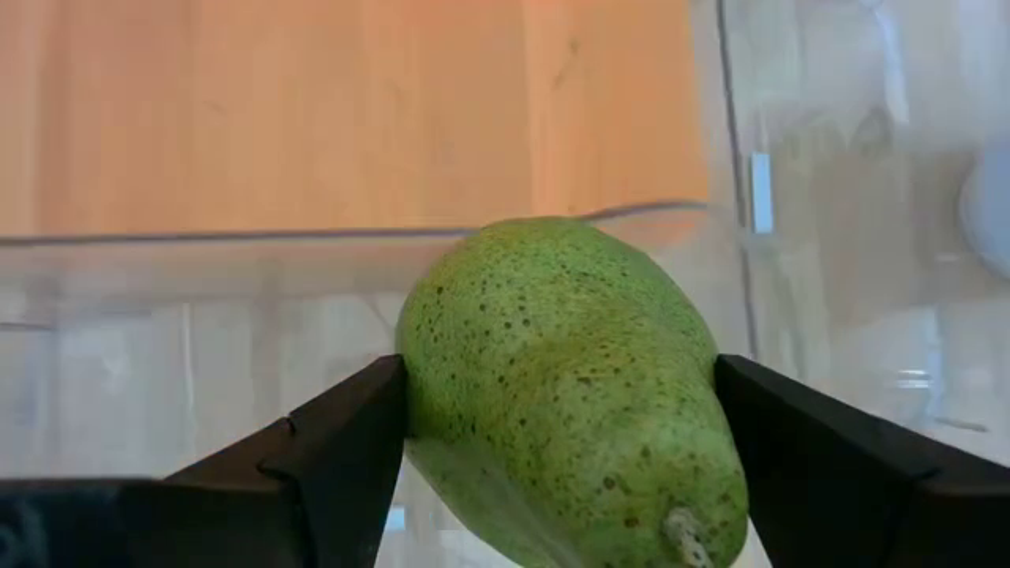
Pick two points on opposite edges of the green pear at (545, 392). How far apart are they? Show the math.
True span ≈ 5.5 cm
Opposite edges: (407, 392), (714, 392)
Span in pixels = 714 - 407 = 307 px
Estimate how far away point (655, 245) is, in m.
0.235
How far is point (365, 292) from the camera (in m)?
0.211
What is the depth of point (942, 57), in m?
0.270
